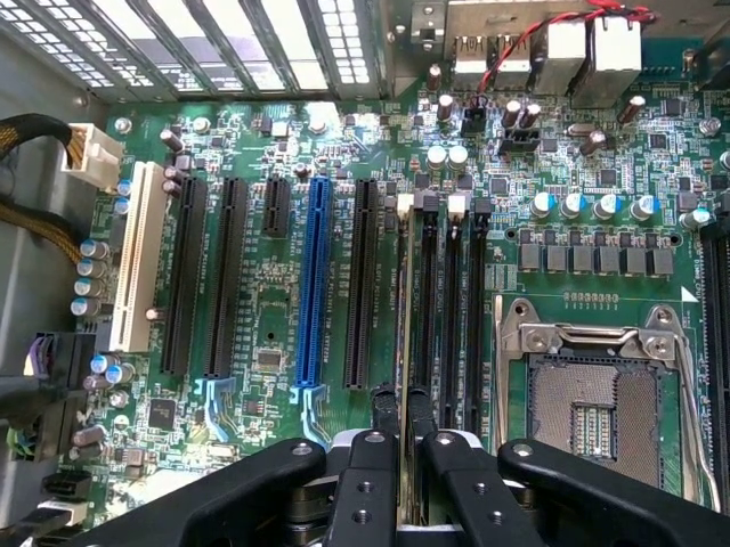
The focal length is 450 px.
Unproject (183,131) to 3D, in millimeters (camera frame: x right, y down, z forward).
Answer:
(-89, -72, 219)

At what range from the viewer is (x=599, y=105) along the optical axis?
0.638ft

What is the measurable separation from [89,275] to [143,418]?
7.1cm

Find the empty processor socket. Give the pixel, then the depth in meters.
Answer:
(592, 410), 0.177 meters

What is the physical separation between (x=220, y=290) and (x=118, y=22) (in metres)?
0.111

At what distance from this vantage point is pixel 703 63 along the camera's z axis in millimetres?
190

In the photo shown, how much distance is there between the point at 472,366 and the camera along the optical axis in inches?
7.23

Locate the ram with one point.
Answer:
(404, 300)

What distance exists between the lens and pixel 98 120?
0.225 meters

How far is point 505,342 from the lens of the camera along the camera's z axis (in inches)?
7.25

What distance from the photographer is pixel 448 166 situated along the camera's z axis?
200 millimetres

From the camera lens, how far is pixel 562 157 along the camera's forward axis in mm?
195

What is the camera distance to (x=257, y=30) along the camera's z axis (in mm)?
169

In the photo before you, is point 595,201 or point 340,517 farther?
point 595,201

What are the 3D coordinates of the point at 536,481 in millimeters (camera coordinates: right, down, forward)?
(36, 43, 94)

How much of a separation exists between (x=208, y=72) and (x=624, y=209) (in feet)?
0.627

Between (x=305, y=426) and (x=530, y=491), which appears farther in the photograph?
(x=305, y=426)

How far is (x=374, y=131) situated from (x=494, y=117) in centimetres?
5.4

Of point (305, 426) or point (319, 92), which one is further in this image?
point (319, 92)
